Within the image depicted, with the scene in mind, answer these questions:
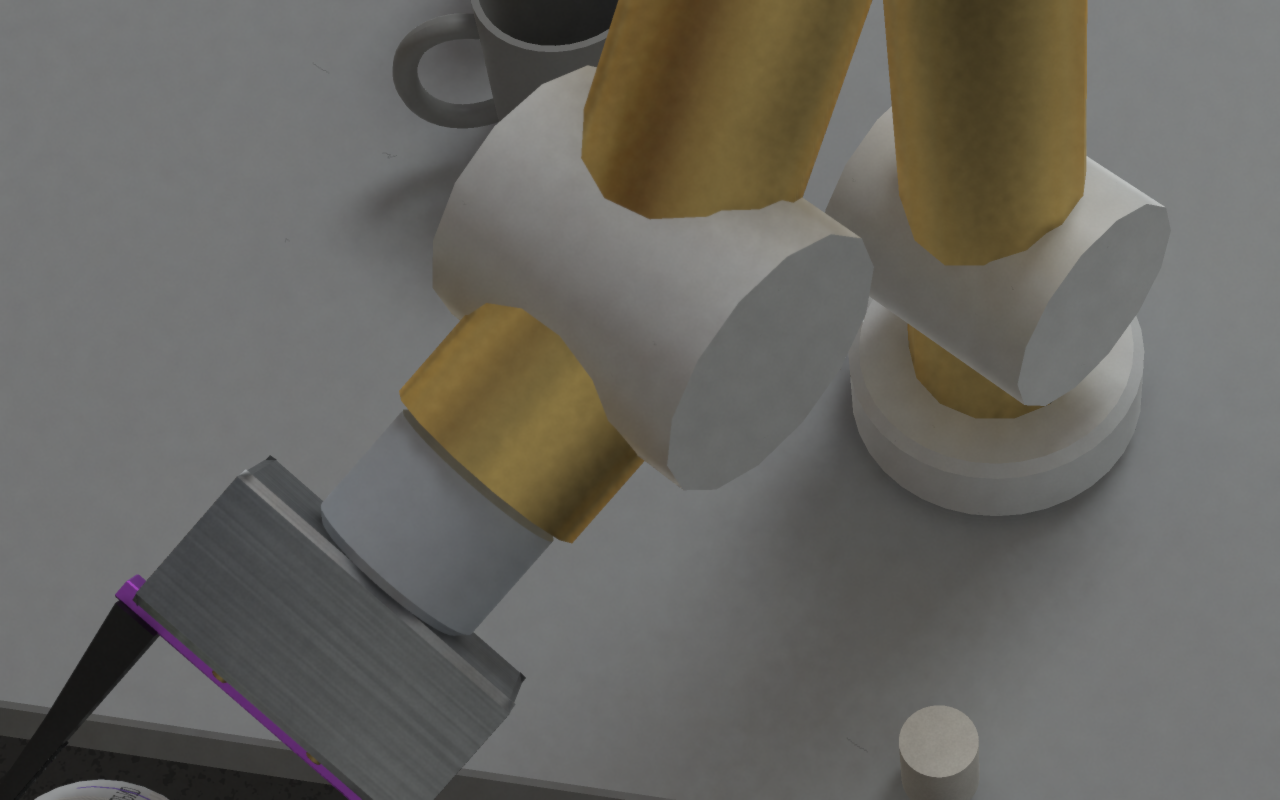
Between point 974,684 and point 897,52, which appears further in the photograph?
point 974,684

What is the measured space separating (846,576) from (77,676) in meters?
0.367

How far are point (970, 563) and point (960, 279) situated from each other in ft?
0.439

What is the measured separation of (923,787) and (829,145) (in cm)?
29.3

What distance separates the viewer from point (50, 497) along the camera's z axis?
119.8 centimetres

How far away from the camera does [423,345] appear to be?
3.996ft

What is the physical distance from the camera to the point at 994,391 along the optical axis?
1.118 meters

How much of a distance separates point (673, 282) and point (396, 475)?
0.096 metres

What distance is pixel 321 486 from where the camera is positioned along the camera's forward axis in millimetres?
1188

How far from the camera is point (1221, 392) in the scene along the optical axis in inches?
46.07

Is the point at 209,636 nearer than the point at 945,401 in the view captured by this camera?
Yes

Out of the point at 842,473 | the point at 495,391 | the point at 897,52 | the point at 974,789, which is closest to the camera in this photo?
the point at 495,391

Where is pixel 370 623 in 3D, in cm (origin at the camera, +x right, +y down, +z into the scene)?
(-7.3, 6.0, 84.2)

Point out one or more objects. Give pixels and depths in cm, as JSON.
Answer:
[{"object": "cap", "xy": [939, 755], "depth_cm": 107.1}]

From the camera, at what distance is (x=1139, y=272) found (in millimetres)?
1086

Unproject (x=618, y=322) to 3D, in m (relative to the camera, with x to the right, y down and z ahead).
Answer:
(-0.006, -0.020, 0.817)

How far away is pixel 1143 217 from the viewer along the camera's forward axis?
1059mm

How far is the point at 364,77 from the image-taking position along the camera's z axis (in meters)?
1.292
